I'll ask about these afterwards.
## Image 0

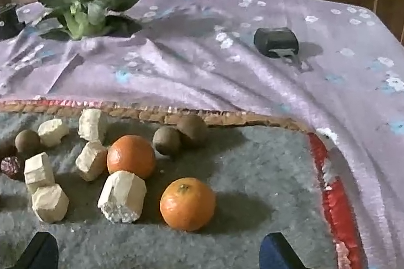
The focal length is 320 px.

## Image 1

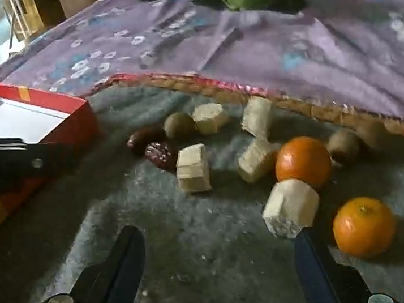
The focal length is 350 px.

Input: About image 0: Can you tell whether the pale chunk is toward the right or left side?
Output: left
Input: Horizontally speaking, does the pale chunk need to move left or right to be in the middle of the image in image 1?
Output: left
